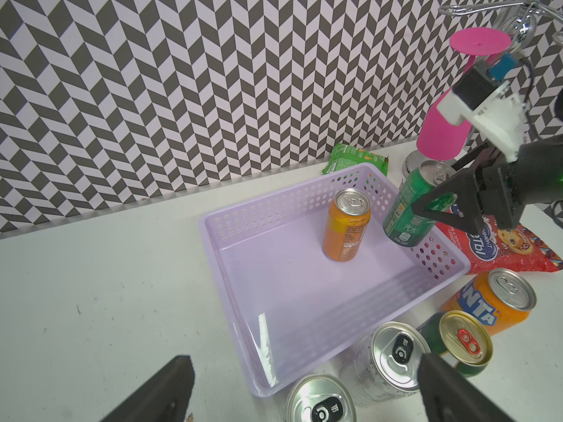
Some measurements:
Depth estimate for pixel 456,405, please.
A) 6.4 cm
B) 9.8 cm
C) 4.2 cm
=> A)
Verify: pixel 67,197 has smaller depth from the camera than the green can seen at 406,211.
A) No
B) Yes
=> A)
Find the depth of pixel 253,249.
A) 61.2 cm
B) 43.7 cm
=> B)
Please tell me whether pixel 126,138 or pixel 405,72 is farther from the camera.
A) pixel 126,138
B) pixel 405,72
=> B)
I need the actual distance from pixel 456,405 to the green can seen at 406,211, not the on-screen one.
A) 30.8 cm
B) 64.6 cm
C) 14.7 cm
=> A)
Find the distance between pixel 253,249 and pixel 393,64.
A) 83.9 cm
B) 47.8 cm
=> B)
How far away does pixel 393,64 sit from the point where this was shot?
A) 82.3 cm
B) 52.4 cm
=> B)
